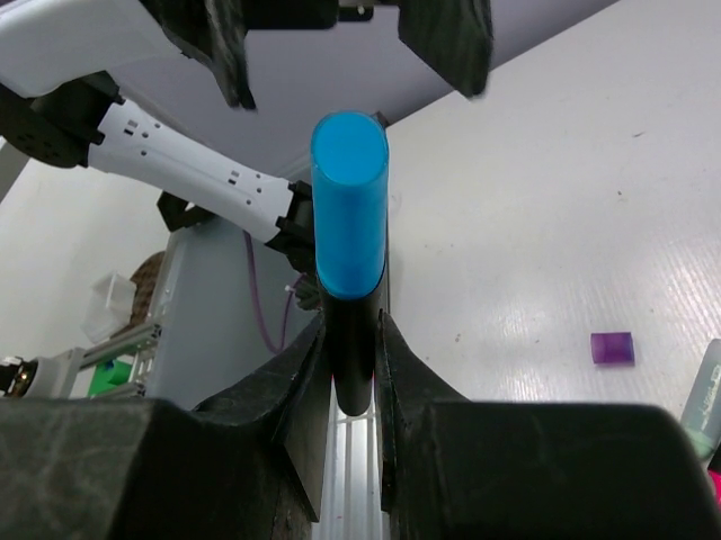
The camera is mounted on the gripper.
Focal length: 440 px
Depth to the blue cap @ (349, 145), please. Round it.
0.08 meters
